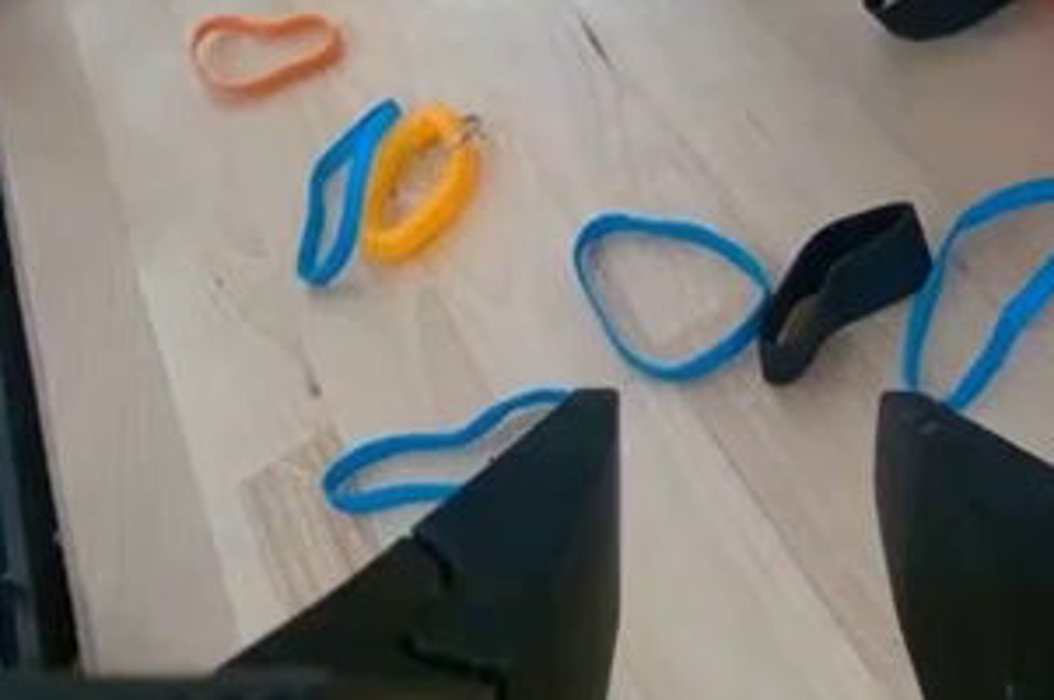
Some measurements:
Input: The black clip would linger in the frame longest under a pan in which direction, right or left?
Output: right
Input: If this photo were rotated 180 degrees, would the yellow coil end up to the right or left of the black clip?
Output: right
